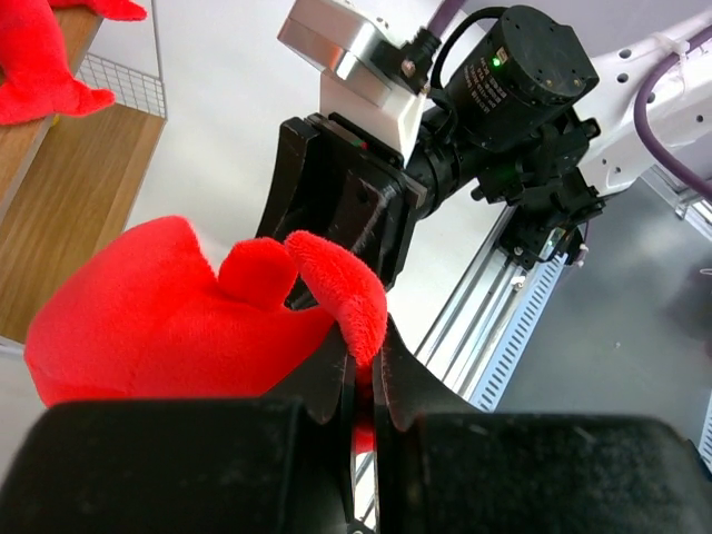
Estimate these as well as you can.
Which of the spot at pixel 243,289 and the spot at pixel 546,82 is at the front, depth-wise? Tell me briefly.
The spot at pixel 243,289, it seems.
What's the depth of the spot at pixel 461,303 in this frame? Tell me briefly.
602 millimetres from the camera.
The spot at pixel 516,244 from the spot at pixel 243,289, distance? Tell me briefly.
Close to 571 millimetres.
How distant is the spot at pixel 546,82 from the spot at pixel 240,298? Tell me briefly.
Around 176 millimetres.
